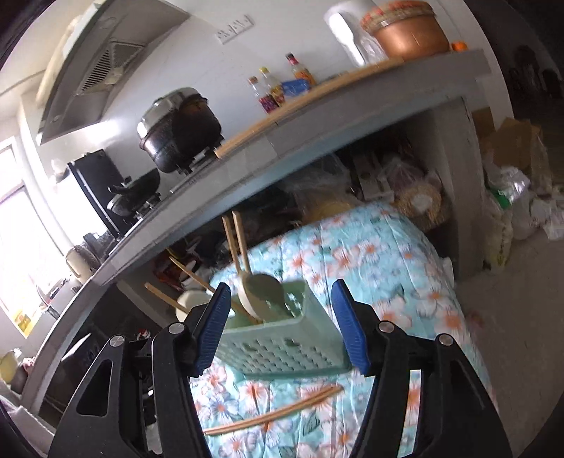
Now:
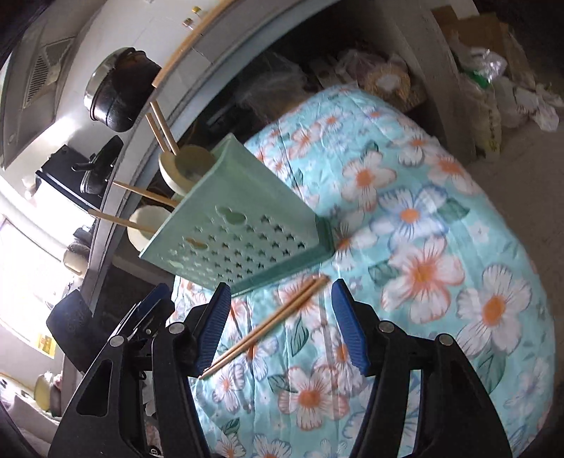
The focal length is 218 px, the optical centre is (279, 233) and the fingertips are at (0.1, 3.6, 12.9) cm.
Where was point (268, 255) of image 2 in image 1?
[302, 364]
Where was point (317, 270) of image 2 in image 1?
[335, 380]
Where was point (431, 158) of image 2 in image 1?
[441, 311]
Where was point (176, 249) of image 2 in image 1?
[228, 345]
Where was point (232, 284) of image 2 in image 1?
[259, 372]
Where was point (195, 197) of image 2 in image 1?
[269, 327]
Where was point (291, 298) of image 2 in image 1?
[310, 396]
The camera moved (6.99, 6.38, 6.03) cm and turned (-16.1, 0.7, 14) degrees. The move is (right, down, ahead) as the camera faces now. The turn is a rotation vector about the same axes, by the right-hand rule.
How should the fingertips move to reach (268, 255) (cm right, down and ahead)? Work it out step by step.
In image 1: (302, 364)
Lens distortion: too large to triangulate
Estimated depth ≈ 22.4 cm
Right of the camera = (x − centre x) × depth / focal length = (268 − 279) × 22.4 / 218 = -1.1 cm
Down from the camera = (y − centre y) × depth / focal length = (255 − 233) × 22.4 / 218 = 2.3 cm
Offset = (right, down, depth) − fingertips = (-1.1, 2.3, 22.4) − (0.1, 3.6, 12.9) = (-1.2, -1.3, 9.5) cm
Would closing now pinch that exact spot? no
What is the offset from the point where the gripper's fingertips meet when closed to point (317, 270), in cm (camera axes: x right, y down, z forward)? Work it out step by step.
In image 1: (335, 380)
Lens distortion: too large to triangulate
Estimated depth ≈ 21.7 cm
Right of the camera ≈ 3.9 cm
Down from the camera ≈ 3.8 cm
Offset = (right, down, depth) − fingertips = (3.9, 3.8, 21.7) − (0.1, 3.6, 12.9) = (3.8, 0.2, 8.8) cm
Would closing now pinch that exact spot? no
